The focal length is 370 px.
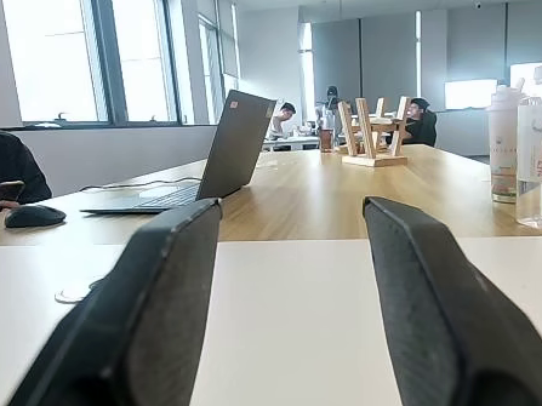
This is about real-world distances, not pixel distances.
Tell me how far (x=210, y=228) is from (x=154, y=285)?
31mm

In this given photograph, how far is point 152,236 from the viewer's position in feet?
0.234

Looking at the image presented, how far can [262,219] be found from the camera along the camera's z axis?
67.3 centimetres

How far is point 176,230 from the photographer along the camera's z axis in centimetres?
7.3

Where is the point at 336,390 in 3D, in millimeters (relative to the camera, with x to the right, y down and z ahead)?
(37, 107, 209)

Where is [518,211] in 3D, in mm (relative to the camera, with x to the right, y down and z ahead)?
(344, 12, 503)

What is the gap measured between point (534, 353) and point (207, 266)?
0.066 meters

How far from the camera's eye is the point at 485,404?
0.177 feet

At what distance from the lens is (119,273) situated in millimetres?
65

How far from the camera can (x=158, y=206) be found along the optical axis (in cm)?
77.6

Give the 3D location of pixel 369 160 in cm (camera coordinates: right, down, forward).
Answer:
(34.7, -15.0, 128.5)

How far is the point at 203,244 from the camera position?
3.39 inches

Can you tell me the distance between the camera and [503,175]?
23.24 inches

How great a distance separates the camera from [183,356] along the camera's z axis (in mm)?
74
